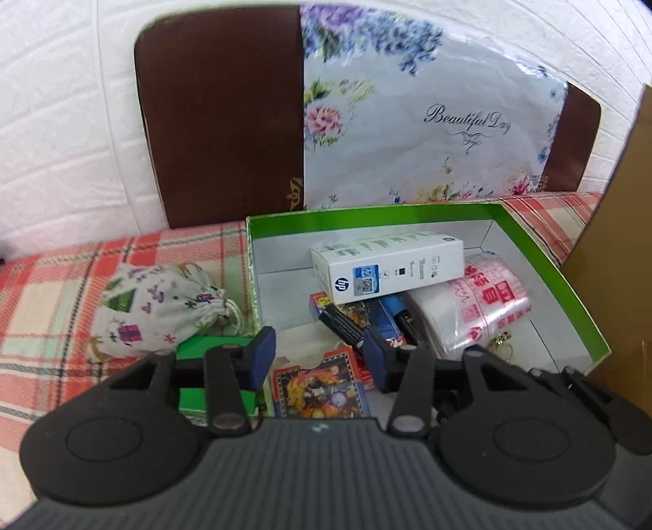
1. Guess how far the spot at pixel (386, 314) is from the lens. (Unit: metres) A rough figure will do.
Looks like 0.24 metres.
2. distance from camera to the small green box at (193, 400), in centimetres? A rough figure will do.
Depth: 17 centimetres.
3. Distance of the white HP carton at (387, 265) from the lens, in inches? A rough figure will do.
I'd estimate 9 inches.
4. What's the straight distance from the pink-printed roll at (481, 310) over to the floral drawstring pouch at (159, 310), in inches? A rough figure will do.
Straight line: 9 inches.
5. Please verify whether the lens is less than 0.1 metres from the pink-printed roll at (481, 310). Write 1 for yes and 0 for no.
0
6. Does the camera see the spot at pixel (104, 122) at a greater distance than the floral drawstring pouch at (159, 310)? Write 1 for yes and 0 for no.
1
